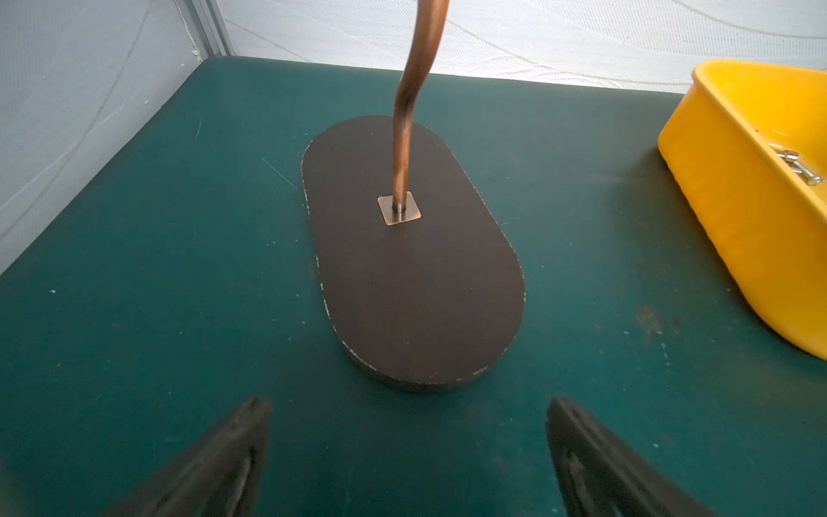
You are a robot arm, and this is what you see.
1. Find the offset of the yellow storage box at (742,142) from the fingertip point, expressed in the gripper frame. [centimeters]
right 22.0 cm, up 6.2 cm, forward 13.8 cm
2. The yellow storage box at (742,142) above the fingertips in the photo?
yes
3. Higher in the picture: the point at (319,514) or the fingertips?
the fingertips
